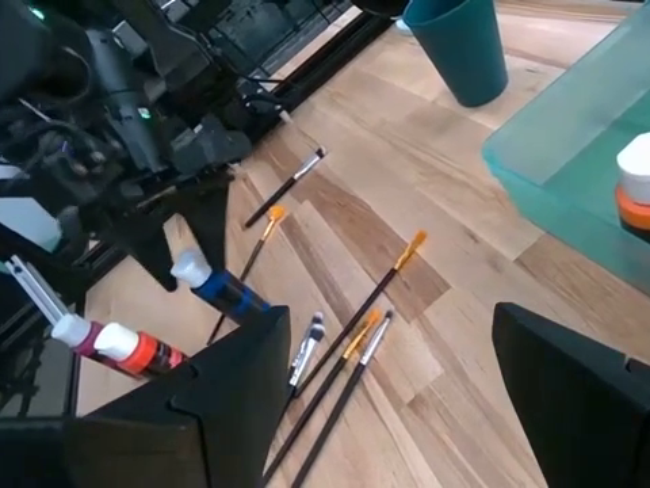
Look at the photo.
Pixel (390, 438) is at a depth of 28 centimetres.
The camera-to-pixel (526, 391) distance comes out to 9 centimetres.
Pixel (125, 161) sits 33 centimetres from the camera.
